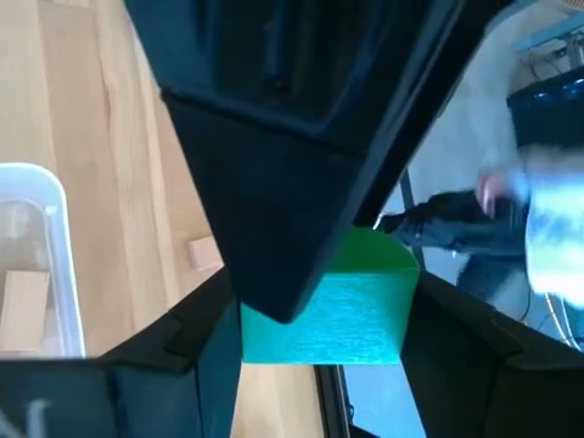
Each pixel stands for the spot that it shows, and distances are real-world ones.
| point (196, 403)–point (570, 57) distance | 324.5 centimetres |
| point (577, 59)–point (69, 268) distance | 314.0 centimetres |
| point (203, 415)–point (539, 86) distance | 287.2 centimetres |
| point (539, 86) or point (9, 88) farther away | point (539, 86) |
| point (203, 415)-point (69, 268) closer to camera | point (203, 415) |
